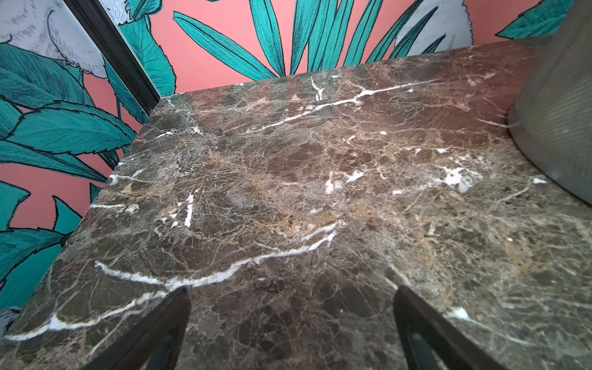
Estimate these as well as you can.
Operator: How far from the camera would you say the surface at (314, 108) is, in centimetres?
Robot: Around 29.9 centimetres.
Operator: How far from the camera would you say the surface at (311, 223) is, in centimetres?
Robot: Around 19.1 centimetres.
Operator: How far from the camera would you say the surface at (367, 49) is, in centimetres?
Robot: Around 37.7 centimetres.
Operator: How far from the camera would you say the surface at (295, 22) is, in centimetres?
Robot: Around 34.5 centimetres.
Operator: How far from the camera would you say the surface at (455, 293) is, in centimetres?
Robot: Around 14.3 centimetres.
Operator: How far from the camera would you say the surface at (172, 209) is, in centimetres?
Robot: Around 22.5 centimetres.
